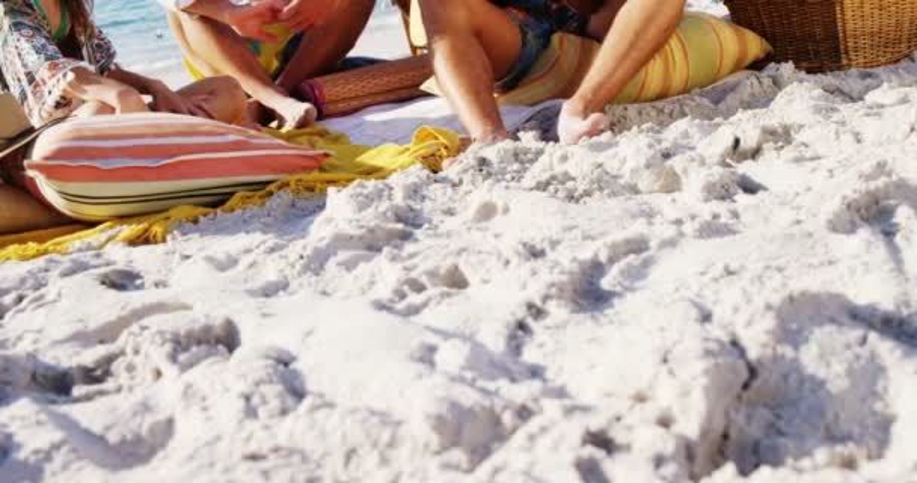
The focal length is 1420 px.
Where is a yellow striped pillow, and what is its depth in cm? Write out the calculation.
Pixel: (659, 76)
Edge pixels: (424, 88), (768, 46)
Span in pixels = √((768 - 424)² + (88 - 46)²) = 347 px
True span ≈ 59.1 cm
Distance from the camera = focal length · true span / span in pixels = 1420 · 59.1 / 347 = 241.9 cm
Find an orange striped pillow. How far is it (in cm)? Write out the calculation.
Pixel: (154, 165)
Edge pixels: (27, 171), (326, 156)
Span in pixels = √((326 - 27)² + (171 - 156)²) = 299 px
True span ≈ 43.6 cm
Distance from the camera = focal length · true span / span in pixels = 1420 · 43.6 / 299 = 207.1 cm
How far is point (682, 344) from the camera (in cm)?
149.1
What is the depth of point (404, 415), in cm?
148.7
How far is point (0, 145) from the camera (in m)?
2.11
